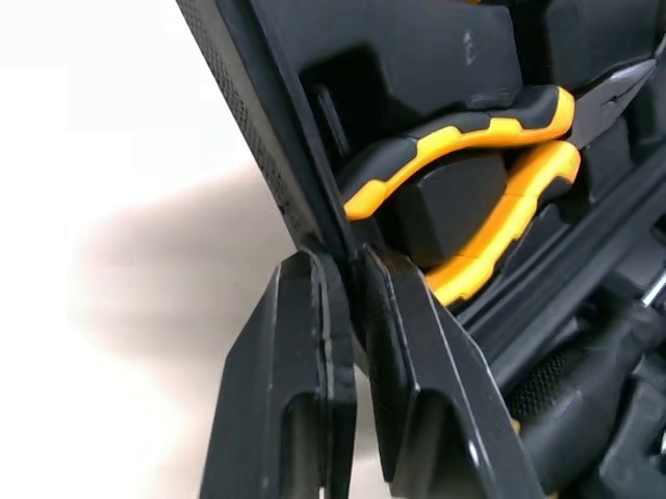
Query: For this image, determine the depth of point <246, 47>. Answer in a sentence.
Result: I'd say 71 mm.
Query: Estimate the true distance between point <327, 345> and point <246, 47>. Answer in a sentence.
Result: My estimate is 53 mm.
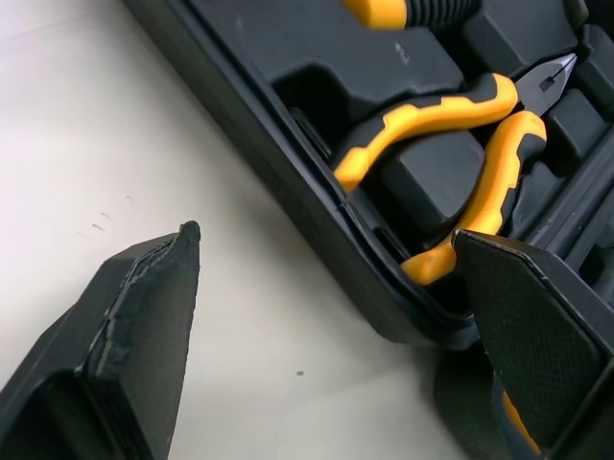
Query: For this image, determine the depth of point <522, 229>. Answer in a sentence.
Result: I'd say 126 mm.
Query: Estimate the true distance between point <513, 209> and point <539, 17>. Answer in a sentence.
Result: My estimate is 120 mm.
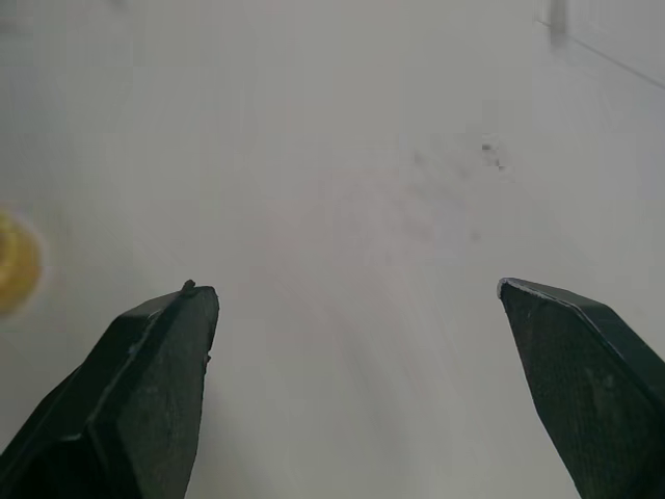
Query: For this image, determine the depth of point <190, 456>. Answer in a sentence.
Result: I'd say 76 mm.
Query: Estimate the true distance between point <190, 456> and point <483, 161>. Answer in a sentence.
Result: My estimate is 198 mm.
